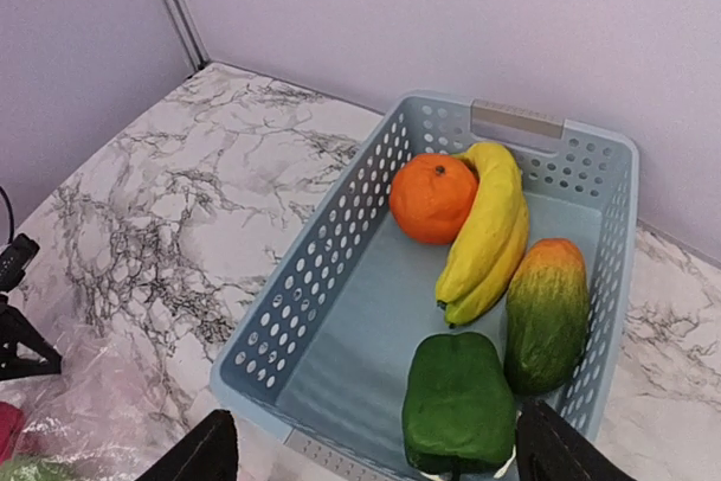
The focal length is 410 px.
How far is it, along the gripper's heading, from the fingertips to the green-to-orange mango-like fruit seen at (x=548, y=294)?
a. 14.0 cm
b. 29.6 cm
a. 14.0 cm
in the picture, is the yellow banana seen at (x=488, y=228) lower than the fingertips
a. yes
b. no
b. no
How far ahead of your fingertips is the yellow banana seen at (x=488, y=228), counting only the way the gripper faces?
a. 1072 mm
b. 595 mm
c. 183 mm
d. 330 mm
c. 183 mm
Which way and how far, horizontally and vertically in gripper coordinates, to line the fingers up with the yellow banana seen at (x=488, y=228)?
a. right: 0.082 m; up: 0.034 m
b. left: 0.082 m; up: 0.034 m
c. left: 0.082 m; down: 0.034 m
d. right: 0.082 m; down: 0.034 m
d. right: 0.082 m; down: 0.034 m
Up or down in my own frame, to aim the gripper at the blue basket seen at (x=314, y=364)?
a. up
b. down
b. down
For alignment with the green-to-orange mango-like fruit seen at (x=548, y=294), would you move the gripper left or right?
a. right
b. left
a. right
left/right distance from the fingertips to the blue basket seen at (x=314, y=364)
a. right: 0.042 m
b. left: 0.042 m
b. left: 0.042 m
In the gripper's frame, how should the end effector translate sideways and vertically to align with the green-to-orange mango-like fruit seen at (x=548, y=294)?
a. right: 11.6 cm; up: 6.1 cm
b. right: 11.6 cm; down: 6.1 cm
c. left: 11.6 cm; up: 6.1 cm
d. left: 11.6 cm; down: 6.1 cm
b. right: 11.6 cm; down: 6.1 cm
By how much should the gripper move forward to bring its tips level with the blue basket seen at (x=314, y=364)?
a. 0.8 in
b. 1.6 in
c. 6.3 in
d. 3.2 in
c. 6.3 in
